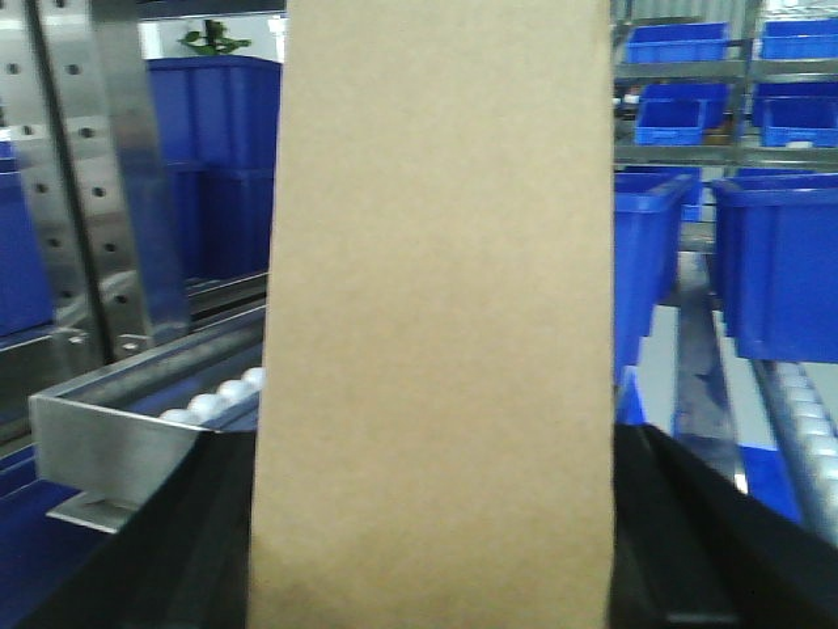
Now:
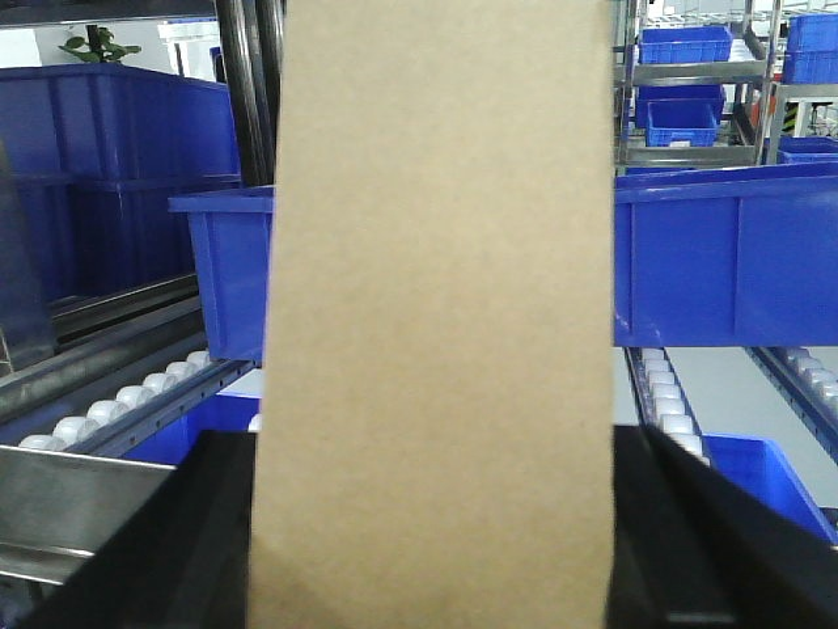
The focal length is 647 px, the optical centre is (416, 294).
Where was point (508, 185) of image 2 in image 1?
moved
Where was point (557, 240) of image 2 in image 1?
moved
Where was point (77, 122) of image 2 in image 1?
[210, 112]
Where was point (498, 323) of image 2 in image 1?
moved
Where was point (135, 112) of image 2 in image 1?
[262, 103]
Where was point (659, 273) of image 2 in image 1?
[803, 283]
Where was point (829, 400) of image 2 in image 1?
out of view
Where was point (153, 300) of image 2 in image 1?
hidden
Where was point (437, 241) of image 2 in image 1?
moved
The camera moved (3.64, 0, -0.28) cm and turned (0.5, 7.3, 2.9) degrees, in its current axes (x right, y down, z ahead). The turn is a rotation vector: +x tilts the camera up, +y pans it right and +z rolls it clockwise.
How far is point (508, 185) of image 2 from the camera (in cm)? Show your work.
Match in image 1: it moved, so can't triangulate
Estimated depth ≈ 8.3 cm
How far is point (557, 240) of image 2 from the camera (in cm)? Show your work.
Match in image 1: it moved, so can't triangulate
Estimated depth ≈ 8.3 cm
